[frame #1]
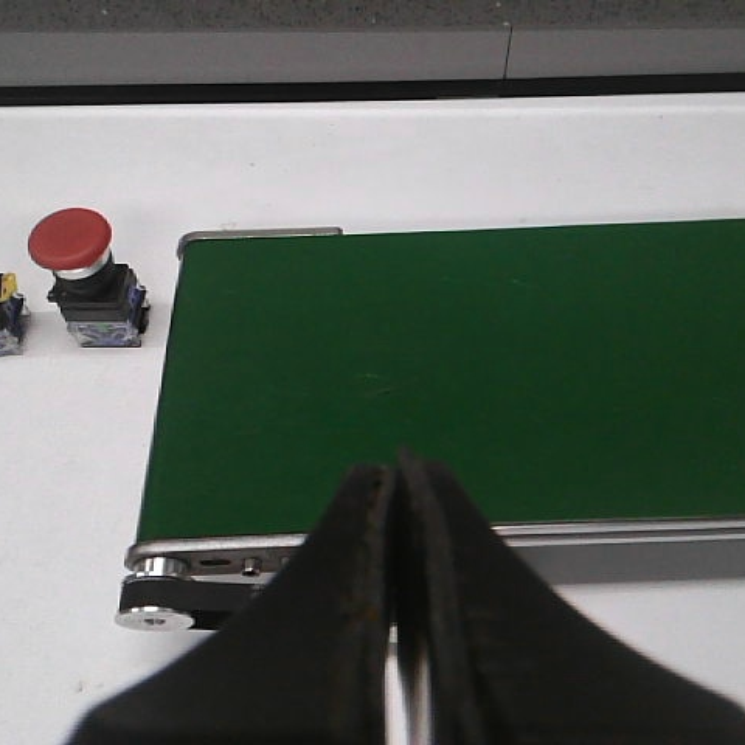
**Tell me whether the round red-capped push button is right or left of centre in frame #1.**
left

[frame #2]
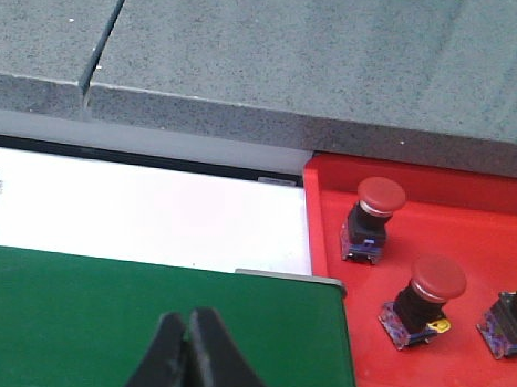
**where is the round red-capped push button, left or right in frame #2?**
right

